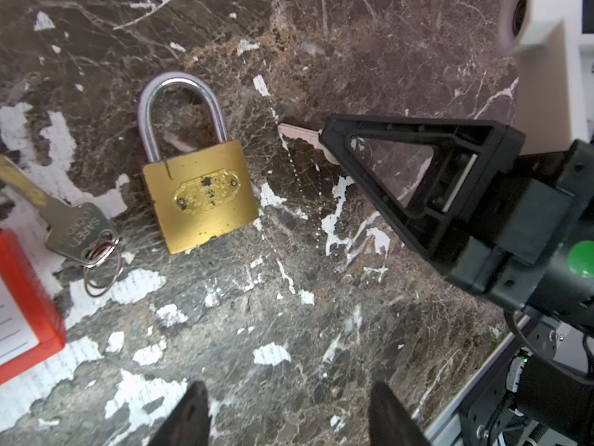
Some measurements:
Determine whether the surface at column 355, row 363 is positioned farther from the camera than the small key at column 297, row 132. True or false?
true

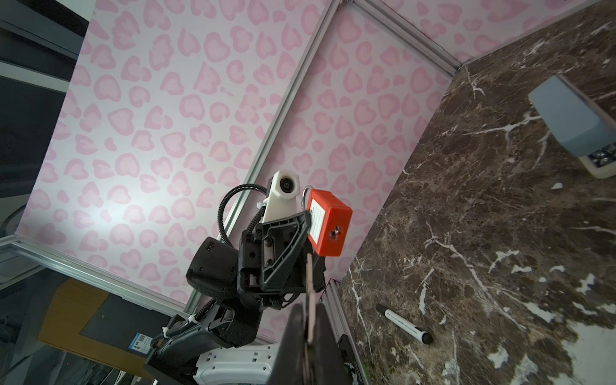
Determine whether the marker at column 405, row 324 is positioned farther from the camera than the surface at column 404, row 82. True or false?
false

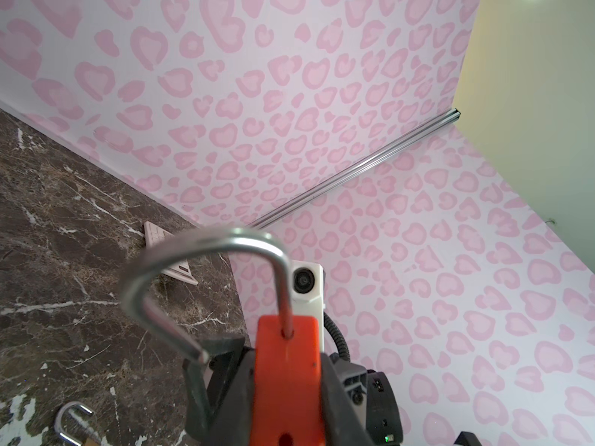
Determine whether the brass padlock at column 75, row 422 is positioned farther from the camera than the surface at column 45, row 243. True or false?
false

